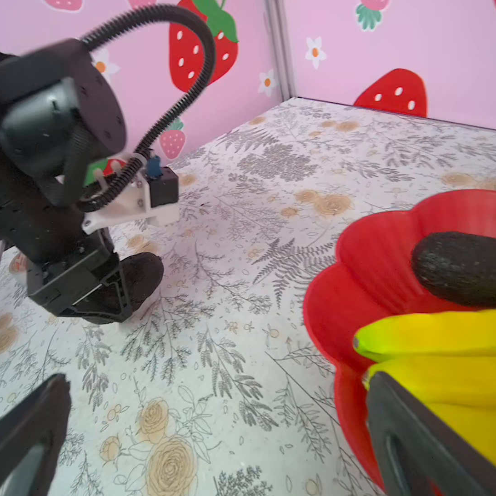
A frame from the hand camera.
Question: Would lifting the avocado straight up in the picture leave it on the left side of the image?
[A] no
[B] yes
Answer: A

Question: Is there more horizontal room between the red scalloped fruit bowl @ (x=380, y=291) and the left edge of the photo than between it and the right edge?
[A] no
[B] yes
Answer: B

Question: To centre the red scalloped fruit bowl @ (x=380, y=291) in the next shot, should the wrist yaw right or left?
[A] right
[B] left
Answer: A

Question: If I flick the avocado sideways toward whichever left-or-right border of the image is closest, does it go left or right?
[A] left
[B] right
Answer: B

